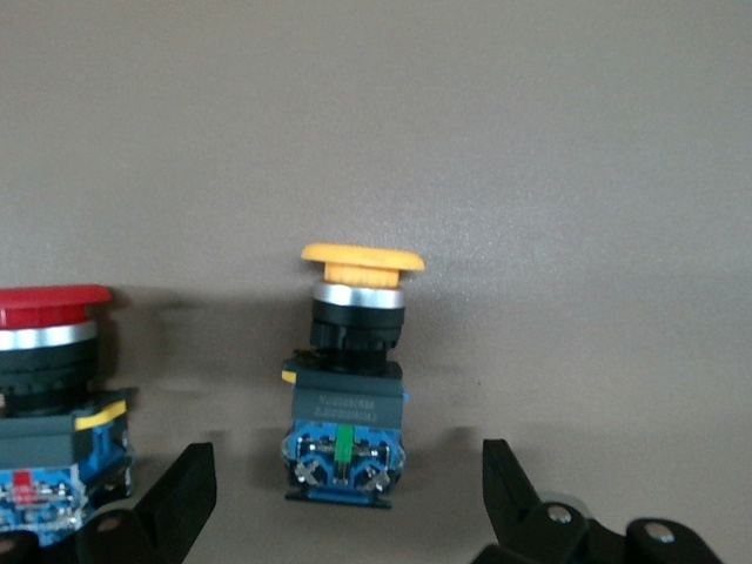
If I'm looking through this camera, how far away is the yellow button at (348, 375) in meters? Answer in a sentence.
As far as I can tell, the yellow button at (348, 375) is 0.141 m from the camera.
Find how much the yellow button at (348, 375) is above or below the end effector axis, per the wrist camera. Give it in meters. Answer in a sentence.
According to the wrist camera, the yellow button at (348, 375) sits relative to the claw's center line at 0.034 m up.
